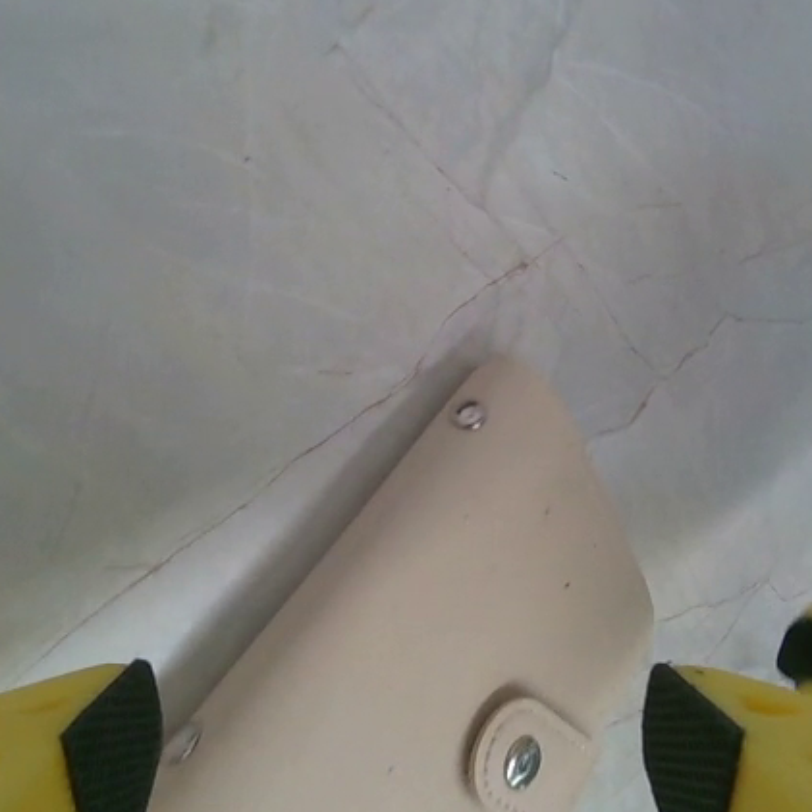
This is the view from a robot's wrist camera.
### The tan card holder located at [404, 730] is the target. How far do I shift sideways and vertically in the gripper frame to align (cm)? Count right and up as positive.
(0.1, -3.3)

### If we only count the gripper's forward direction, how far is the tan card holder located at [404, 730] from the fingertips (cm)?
2.6

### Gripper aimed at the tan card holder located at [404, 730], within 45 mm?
Yep

